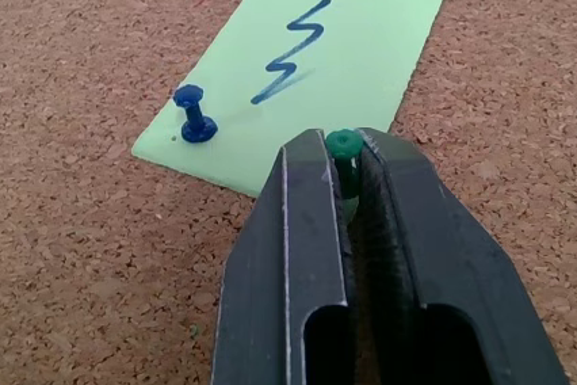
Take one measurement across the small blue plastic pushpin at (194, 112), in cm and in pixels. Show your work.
True size ~ 1.3 cm
Edge pixels: (188, 84), (202, 142)
Size in pixels = sqrt((202 - 188)**2 + (142 - 84)**2) = 60 px
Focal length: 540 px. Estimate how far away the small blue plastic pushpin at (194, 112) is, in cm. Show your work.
Distance = focal length * true size / size in pixels = 540 * 1.3 / 60 = 11.7 cm
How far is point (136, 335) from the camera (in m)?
0.095
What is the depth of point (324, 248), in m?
0.066
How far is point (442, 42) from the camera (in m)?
0.129
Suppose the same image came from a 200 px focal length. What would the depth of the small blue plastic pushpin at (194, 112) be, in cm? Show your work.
Distance = focal length * true size / size in pixels = 200 * 1.3 / 60 = 4.3 cm
